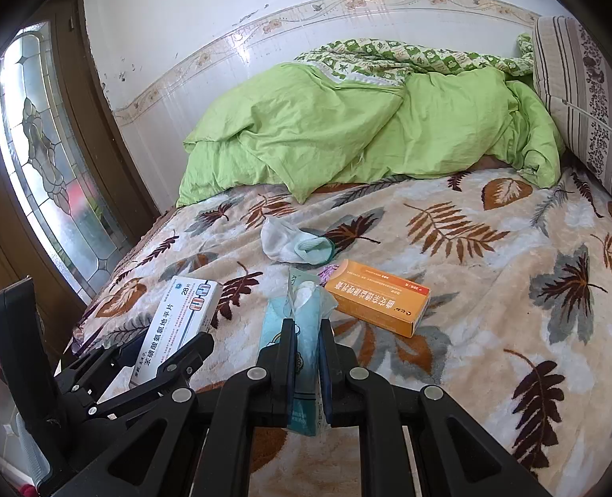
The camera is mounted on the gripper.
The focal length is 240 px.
The distance separating the teal tissue pack seen at (302, 336) and point (345, 434) is roughly 10.7 centimeters.
Seen from the camera, of point (291, 368) and the teal tissue pack seen at (302, 336) the further one is the teal tissue pack seen at (302, 336).
Of point (417, 146) and the orange box seen at (379, 297), the one in front from the camera's view is the orange box seen at (379, 297).
The range from the camera to point (345, 434) is 14.3 centimeters.
Point (504, 189) lies at roughly 33.7 centimeters from the camera.
In camera coordinates, point (446, 253) has a depth of 26.5 centimeters.
Checking point (191, 324) against point (221, 274), the farther from the camera turns out to be point (221, 274).
